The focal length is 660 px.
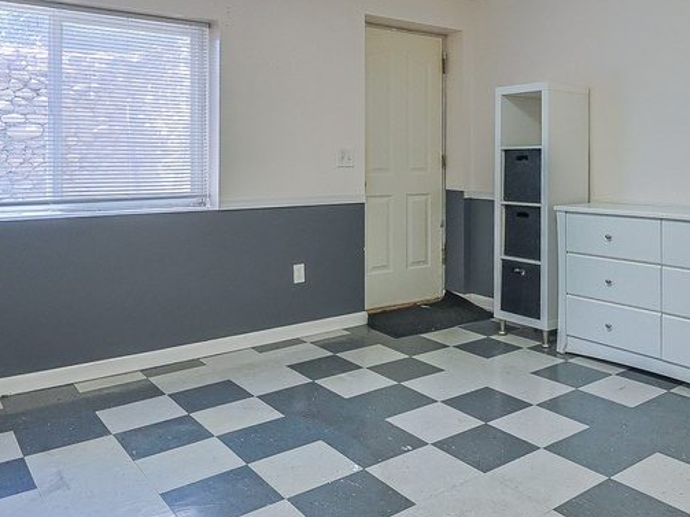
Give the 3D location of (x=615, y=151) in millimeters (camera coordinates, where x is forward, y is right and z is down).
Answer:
(3998, 1728, -681)

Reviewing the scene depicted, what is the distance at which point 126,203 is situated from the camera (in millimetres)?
3932

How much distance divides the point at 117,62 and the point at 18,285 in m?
1.28

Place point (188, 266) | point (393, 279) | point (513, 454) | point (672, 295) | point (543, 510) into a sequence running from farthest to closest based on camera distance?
point (393, 279), point (188, 266), point (672, 295), point (513, 454), point (543, 510)

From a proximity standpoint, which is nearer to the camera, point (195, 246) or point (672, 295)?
point (672, 295)

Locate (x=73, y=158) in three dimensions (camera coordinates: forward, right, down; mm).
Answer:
(3729, -1431, -556)

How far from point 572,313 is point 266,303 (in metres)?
1.89

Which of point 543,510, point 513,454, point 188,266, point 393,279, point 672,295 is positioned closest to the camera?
point 543,510

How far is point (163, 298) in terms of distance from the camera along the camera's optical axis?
3.99m

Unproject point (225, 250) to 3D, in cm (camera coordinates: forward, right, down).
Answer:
(416, -70, -7)

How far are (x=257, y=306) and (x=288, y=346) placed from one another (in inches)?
12.5

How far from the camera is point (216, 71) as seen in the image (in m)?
4.02

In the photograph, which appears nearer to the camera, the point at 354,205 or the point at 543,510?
the point at 543,510

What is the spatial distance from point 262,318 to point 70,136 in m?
1.54

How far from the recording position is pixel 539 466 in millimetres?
2542

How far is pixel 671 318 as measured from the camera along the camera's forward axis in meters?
3.25

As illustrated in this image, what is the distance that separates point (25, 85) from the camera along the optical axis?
3532 mm

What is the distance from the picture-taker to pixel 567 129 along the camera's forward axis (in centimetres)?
399

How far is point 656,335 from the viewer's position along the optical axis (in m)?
3.34

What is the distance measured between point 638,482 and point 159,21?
134 inches

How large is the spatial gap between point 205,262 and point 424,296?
6.22 ft

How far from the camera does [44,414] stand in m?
3.33
